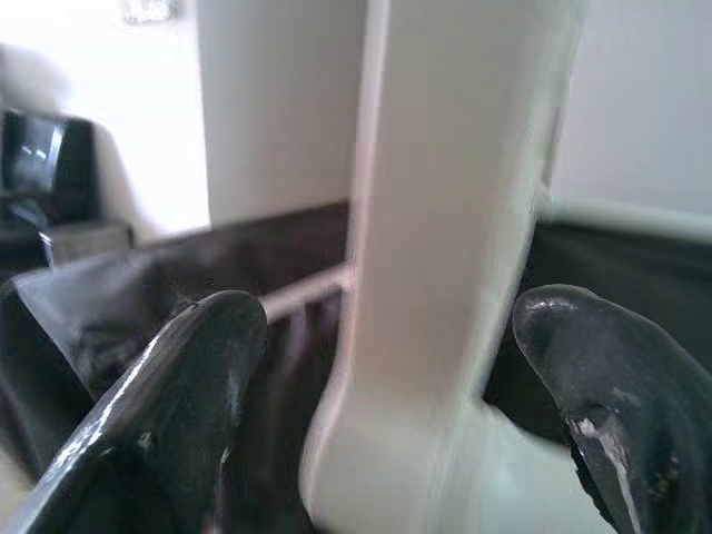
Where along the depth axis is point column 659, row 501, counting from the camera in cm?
6.1 cm.
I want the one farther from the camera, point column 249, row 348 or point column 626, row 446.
Point column 249, row 348.
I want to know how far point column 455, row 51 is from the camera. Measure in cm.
9.4 cm.
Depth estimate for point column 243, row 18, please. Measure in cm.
92.9 cm.
